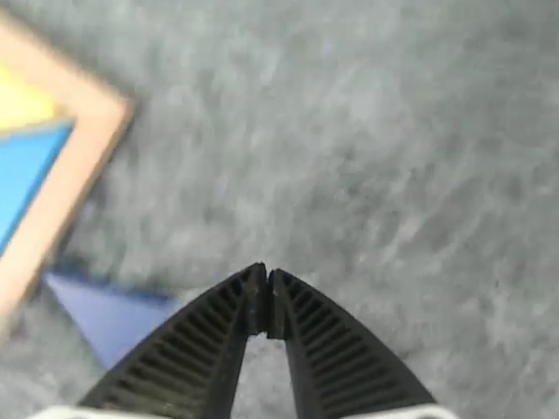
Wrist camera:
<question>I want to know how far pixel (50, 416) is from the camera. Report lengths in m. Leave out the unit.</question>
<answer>0.074</answer>
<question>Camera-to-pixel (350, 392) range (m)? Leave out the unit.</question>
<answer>0.084</answer>
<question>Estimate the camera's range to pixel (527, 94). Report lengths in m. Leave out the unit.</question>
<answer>0.134</answer>
